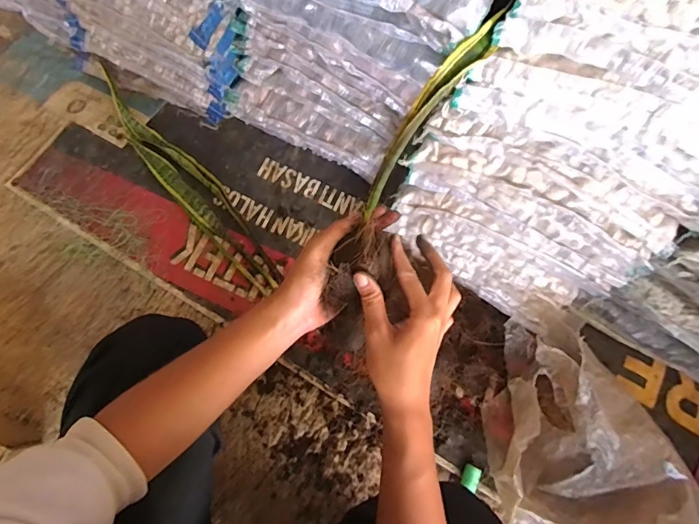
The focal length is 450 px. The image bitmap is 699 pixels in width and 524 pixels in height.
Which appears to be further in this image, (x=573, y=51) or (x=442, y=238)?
(x=442, y=238)

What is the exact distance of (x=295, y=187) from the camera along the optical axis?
844 millimetres

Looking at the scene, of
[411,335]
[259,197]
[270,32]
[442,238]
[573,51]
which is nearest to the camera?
[411,335]

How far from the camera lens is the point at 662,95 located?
452 millimetres

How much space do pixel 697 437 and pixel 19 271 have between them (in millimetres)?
1170

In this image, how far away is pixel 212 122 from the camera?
83.5cm

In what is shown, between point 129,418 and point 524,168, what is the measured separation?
534mm

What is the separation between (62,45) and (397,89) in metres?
0.69

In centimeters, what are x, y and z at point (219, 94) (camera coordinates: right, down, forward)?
(-22.6, -29.0, 74.4)

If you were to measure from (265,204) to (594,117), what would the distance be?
53.0 centimetres

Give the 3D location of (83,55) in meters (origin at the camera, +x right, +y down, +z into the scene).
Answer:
(-0.525, -0.407, 0.814)

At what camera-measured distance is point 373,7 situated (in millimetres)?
517

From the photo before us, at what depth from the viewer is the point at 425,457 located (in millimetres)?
374

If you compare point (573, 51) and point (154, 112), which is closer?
point (573, 51)

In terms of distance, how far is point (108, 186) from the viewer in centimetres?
77.1

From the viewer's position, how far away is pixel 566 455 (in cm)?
70.4

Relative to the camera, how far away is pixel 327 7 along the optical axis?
0.54 meters

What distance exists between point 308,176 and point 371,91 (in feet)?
0.73

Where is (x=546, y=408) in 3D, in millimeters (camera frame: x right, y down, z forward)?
(291, 217, 739)

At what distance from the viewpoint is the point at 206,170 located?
809 mm

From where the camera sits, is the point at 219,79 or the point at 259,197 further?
the point at 259,197

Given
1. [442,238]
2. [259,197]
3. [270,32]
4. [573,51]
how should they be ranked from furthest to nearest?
[259,197] → [442,238] → [270,32] → [573,51]

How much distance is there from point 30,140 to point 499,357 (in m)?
0.92
